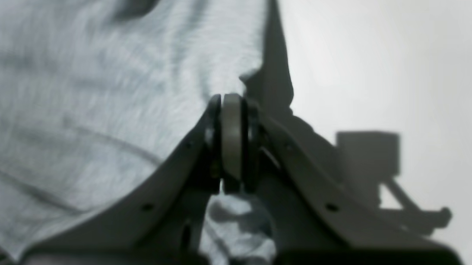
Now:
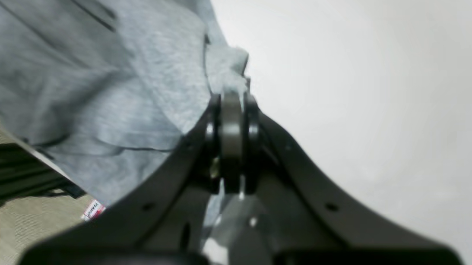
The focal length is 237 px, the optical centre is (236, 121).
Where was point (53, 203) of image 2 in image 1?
hidden
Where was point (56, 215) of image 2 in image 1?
hidden
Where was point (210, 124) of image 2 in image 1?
on the gripper
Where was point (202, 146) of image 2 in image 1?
on the gripper
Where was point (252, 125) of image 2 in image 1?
on the gripper
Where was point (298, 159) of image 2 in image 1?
on the gripper
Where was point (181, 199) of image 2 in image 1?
on the gripper
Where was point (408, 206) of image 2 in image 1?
out of view
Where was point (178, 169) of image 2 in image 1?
on the gripper
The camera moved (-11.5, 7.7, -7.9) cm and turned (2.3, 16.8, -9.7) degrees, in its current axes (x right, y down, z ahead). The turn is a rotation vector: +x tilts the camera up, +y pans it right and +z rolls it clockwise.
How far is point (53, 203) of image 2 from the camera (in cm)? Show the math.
Match in image 1: hidden, so can't triangulate
Estimated depth ≈ 84.0 cm
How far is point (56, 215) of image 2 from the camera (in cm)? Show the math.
Match in image 1: hidden, so can't triangulate
Estimated depth ≈ 83.9 cm
